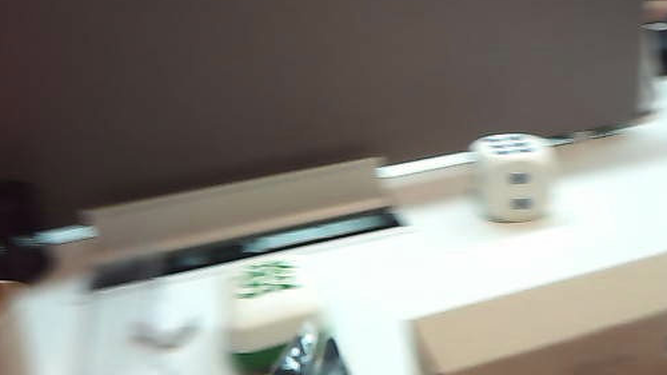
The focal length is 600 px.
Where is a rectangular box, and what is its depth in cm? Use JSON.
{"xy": [515, 362], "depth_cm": 41.7}
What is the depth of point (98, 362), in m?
0.55
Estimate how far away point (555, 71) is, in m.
0.85
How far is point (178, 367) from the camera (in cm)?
53.6
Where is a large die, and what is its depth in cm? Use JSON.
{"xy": [515, 164], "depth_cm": 68.2}
